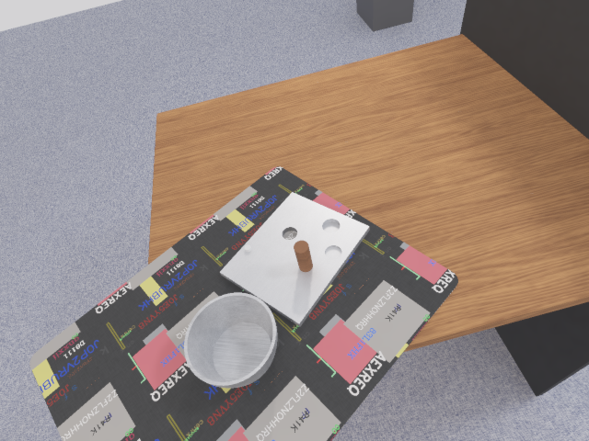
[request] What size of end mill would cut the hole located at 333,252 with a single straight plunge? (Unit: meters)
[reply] 0.029
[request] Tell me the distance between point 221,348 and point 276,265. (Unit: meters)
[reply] 0.160
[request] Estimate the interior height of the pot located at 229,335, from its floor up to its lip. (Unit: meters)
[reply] 0.064
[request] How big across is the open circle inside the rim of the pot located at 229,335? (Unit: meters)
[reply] 0.121
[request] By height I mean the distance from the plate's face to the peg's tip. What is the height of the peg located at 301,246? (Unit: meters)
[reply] 0.059
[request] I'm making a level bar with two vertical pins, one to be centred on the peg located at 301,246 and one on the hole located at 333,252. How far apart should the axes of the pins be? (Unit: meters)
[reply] 0.053
